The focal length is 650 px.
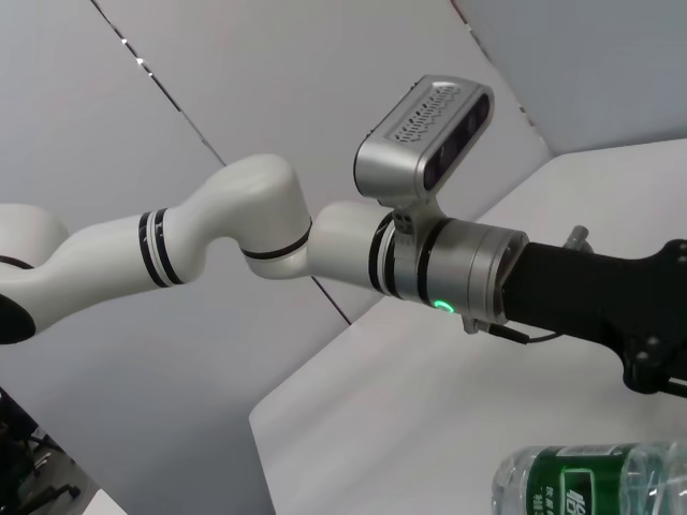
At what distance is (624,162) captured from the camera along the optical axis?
79.7 centimetres

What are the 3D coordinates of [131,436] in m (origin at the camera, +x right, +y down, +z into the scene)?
(-0.291, 0.236, 0.871)

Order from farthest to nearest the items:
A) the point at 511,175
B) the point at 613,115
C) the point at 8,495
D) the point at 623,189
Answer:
the point at 8,495 > the point at 511,175 > the point at 613,115 > the point at 623,189

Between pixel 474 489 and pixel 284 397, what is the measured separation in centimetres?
43.3

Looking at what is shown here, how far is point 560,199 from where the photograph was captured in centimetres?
83.1

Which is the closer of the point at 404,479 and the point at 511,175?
the point at 404,479

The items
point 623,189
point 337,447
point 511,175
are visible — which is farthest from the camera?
point 511,175

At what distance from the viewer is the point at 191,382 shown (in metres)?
0.888

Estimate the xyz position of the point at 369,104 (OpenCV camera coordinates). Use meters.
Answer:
(0.027, -0.219, 0.923)

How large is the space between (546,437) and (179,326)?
0.551 metres

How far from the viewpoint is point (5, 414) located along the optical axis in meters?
4.305

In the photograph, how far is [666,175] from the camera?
694 mm

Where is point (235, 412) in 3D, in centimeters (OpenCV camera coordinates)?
(-16.1, 21.4, 91.0)

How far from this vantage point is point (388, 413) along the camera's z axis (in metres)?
0.646

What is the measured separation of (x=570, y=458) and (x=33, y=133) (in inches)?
28.46

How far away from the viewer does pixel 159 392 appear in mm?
876

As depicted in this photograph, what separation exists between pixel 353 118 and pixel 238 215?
487 mm

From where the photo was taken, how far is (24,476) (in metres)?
4.087

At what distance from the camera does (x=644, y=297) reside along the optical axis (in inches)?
13.80

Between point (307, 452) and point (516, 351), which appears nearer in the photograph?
point (516, 351)

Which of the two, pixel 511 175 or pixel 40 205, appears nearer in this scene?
pixel 40 205

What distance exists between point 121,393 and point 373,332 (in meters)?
0.340

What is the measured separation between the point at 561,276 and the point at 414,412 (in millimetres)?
276
